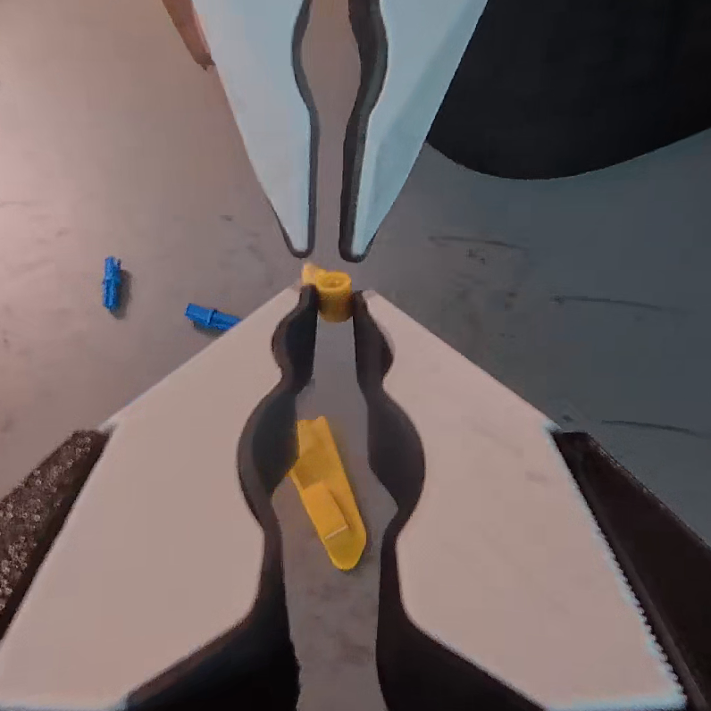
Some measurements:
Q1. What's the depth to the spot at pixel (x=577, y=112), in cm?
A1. 21.7 cm.

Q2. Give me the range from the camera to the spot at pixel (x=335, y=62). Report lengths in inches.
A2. 10.0 in.

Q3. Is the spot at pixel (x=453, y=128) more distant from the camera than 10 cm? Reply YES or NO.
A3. YES.

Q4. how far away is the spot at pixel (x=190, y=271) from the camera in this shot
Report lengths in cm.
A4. 21.9 cm.

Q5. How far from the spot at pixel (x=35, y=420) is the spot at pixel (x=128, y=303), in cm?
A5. 4.3 cm.

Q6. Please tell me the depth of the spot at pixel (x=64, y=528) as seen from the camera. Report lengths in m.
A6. 0.081 m.

